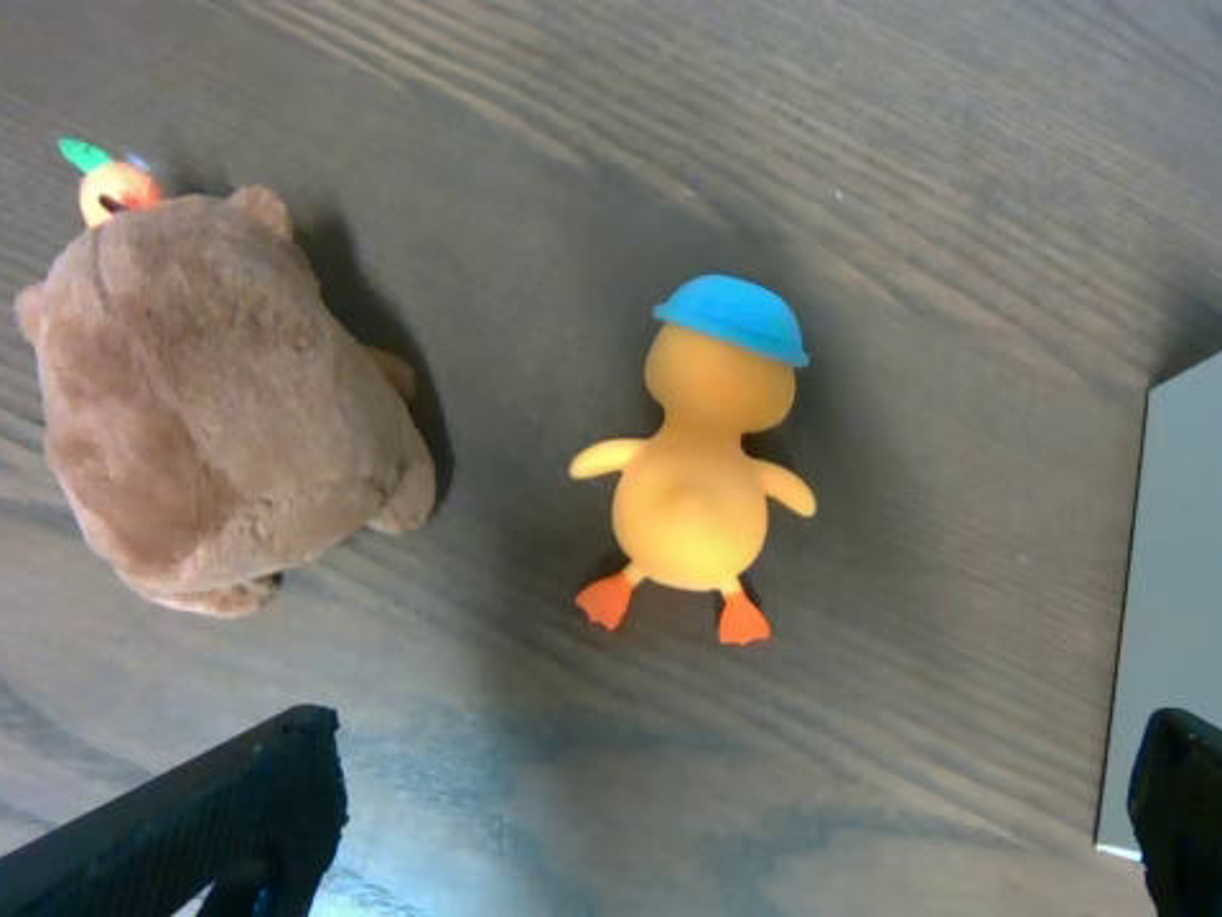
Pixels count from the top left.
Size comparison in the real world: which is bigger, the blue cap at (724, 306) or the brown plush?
the brown plush
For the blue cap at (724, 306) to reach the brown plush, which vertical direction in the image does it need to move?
down
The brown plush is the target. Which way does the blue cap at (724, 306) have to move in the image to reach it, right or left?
left
